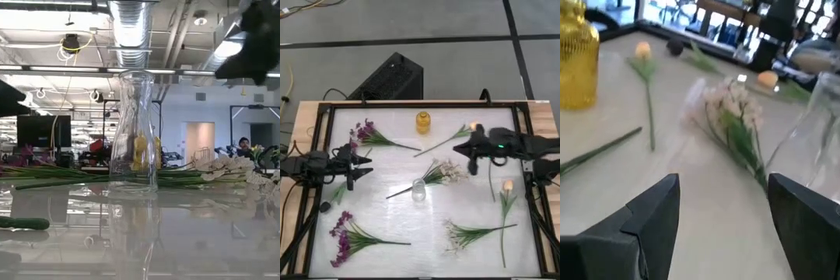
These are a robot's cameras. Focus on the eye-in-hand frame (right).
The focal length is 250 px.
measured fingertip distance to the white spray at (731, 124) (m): 0.267
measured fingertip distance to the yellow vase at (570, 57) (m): 0.282
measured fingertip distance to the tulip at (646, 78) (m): 0.414
